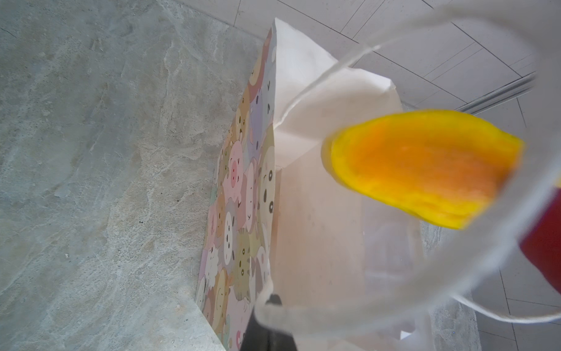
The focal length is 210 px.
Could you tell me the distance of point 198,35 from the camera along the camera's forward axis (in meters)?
0.416

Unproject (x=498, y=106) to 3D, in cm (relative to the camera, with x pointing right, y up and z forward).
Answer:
(70.8, 20.9, 73.2)

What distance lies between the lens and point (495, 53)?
578 mm

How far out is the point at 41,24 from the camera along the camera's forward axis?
0.293m

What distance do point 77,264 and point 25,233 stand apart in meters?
0.067

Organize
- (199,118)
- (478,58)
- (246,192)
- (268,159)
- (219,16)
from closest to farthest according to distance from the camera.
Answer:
(268,159) → (246,192) → (199,118) → (219,16) → (478,58)

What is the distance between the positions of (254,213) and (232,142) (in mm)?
124

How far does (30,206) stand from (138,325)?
0.197m

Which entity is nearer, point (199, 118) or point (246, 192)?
point (246, 192)

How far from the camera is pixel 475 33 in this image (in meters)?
0.538

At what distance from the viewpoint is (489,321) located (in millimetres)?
642

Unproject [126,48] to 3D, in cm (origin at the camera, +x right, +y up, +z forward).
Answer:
(-26.2, 20.1, 34.3)

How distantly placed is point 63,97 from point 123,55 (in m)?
0.110

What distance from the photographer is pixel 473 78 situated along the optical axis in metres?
0.647

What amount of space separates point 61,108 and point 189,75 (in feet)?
0.645

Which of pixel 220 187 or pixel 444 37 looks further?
pixel 444 37

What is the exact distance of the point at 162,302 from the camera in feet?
0.907

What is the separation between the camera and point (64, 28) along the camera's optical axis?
30.7 centimetres

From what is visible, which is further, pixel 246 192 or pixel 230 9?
pixel 230 9

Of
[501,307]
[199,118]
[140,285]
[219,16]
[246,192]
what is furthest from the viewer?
[501,307]

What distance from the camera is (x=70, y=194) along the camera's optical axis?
0.848 feet

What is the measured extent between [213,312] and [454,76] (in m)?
0.827

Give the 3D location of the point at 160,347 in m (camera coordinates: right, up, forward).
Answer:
(-0.165, -0.221, 0.262)
